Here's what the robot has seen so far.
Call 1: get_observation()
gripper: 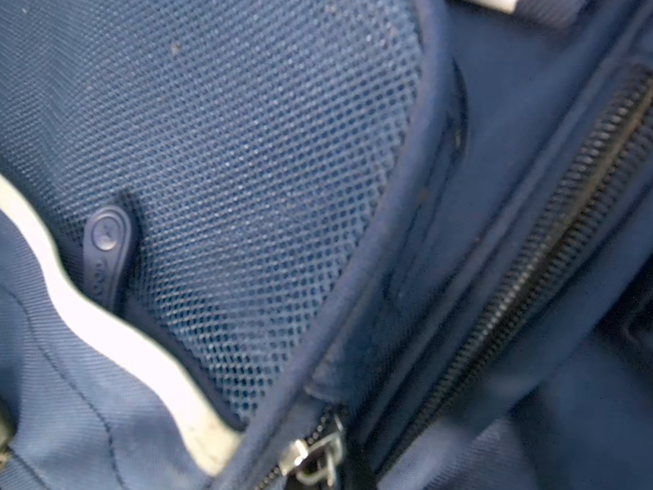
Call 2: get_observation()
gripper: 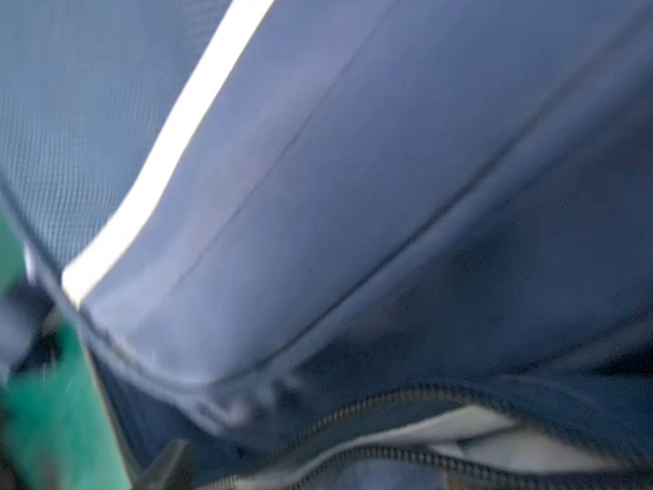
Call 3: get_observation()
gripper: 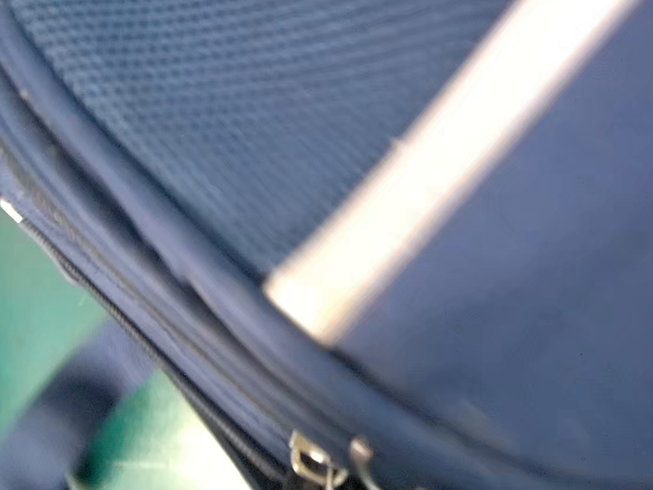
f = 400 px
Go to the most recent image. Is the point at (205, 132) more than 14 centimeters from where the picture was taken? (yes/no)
No.

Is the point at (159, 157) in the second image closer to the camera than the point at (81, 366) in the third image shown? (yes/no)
Yes.

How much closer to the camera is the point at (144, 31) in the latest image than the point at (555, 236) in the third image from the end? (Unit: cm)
2.4 centimeters.

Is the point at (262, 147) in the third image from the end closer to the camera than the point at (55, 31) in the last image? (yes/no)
No.

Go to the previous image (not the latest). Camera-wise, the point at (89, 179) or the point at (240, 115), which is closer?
The point at (240, 115).

